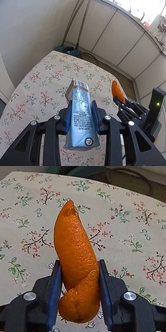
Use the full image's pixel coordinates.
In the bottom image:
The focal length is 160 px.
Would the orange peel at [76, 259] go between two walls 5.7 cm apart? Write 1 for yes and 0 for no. 1
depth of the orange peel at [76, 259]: 10.6 cm.
